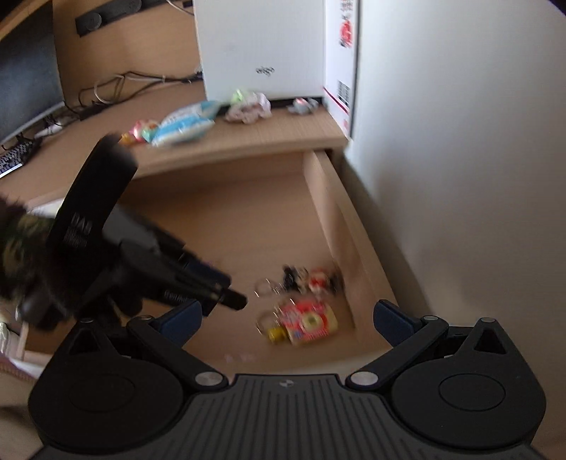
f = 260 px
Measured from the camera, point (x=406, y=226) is 23.8 cm away.
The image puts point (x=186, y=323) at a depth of 10.4 cm.
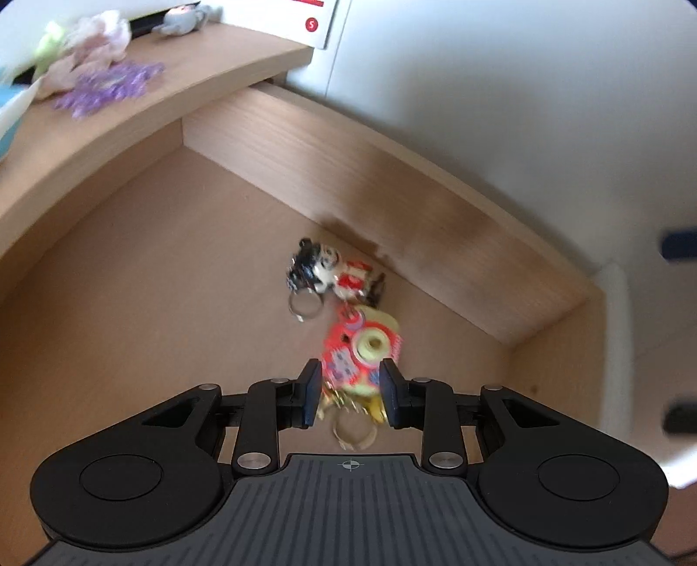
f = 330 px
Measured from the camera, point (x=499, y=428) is 7.1 cm away.
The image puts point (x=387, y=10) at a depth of 20.2 cm.
